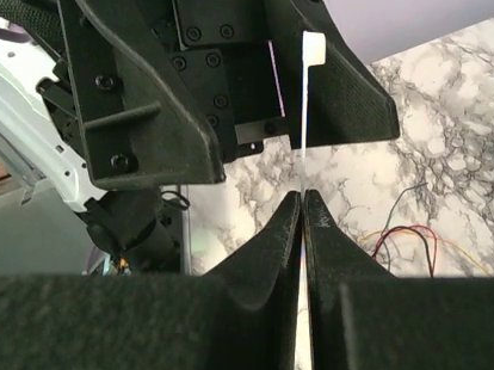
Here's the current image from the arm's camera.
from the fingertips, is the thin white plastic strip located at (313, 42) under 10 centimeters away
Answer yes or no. Yes.
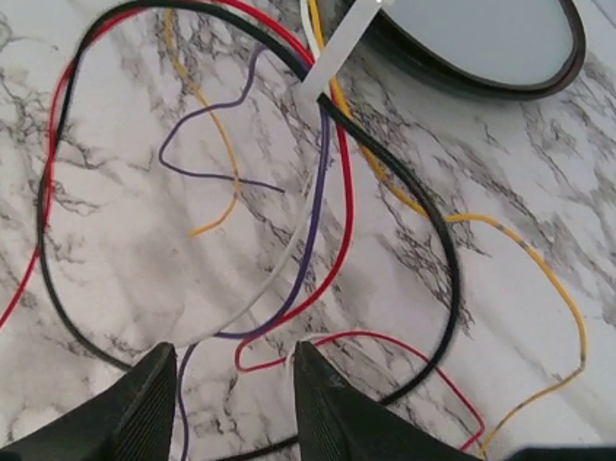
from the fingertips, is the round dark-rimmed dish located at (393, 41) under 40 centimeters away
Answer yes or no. Yes.
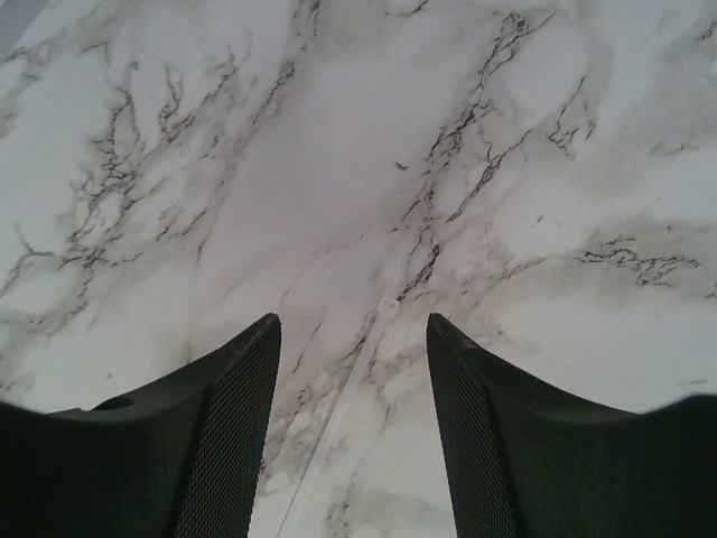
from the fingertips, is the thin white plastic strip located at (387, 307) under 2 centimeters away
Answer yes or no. No.
